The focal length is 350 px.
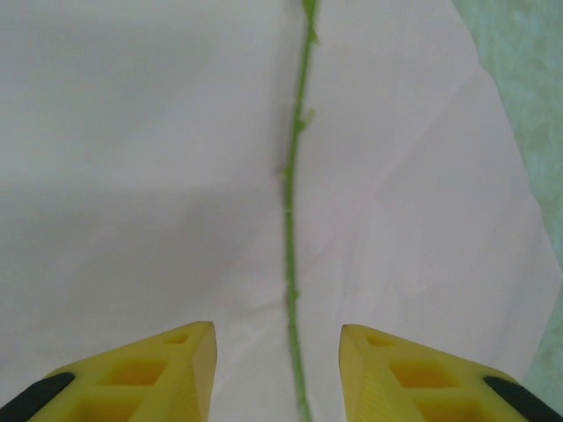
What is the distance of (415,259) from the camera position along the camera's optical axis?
9.73 inches

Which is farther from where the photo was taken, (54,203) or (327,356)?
(327,356)

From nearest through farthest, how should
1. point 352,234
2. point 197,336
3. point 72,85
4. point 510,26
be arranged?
point 197,336 < point 72,85 < point 352,234 < point 510,26

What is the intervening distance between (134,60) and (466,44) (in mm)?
223

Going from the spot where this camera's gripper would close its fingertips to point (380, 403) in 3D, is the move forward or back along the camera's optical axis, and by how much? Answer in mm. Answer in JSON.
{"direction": "back", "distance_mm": 32}

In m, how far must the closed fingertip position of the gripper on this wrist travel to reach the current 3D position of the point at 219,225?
0.090

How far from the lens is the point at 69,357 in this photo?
0.151 meters

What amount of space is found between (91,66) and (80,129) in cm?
2.6

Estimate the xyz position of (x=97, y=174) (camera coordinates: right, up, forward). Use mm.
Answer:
(-75, 17, 145)

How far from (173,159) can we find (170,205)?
2.1 cm

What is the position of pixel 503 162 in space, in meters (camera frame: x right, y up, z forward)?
(0.188, 0.043, 0.282)

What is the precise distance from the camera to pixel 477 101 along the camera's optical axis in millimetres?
254

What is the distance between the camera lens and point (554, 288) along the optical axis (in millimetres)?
359

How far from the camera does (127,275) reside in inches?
6.19

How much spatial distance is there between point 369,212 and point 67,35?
7.02 inches

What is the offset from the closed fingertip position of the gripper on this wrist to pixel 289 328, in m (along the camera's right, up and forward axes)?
(0.008, -0.033, 0.110)

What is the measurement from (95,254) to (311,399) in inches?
6.33

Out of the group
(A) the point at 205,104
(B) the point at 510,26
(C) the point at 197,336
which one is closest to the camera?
(C) the point at 197,336

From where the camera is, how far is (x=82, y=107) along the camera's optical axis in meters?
0.139

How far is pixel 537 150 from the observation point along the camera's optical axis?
0.306 meters

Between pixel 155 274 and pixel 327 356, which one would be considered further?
pixel 327 356

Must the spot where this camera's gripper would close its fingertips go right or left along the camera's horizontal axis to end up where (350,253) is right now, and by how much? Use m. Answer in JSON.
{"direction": "right", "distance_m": 0.046}

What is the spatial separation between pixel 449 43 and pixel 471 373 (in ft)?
0.773

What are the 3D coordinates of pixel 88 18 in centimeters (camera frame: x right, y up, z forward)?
(-7.4, 7.7, 13.6)

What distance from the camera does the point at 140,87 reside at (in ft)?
0.486

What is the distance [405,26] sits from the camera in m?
0.211

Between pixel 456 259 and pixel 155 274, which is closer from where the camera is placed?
pixel 155 274
